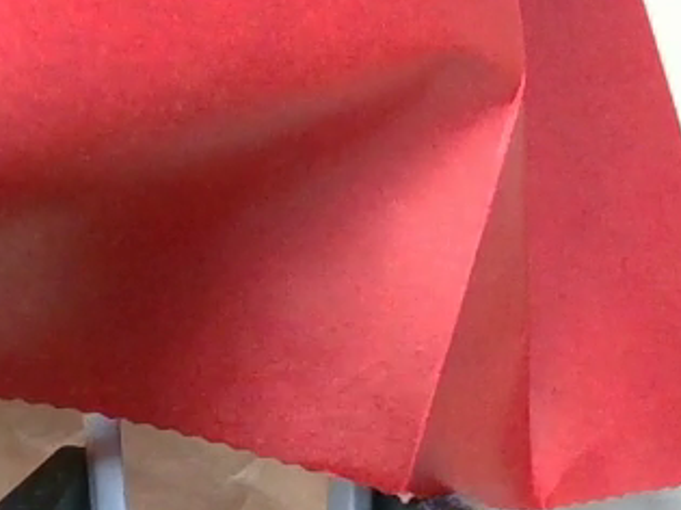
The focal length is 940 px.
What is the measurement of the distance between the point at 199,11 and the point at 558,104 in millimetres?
72

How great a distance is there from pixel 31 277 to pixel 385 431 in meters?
0.046

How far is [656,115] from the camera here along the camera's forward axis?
6.21 inches

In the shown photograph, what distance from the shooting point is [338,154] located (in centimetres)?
10.2

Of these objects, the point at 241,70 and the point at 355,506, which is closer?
the point at 241,70

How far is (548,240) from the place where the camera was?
142 mm

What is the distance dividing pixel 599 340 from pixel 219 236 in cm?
7.0

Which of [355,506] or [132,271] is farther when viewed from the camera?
[355,506]

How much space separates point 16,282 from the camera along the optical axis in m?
0.088

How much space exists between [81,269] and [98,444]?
0.153 feet

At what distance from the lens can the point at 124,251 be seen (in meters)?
0.094

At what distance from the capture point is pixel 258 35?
0.092 m

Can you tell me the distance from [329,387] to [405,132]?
0.099 ft

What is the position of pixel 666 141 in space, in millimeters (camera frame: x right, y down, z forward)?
(52, -18, 158)

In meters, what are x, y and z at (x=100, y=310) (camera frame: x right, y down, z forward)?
(-0.025, 0.006, 0.096)

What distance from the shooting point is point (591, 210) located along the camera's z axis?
0.147m

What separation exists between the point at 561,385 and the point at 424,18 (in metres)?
0.062

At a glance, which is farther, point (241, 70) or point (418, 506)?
point (418, 506)

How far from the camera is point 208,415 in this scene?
0.107 m

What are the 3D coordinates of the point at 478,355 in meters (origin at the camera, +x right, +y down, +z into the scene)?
(0.017, 0.013, 0.118)

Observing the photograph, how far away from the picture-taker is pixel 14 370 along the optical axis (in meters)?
0.092
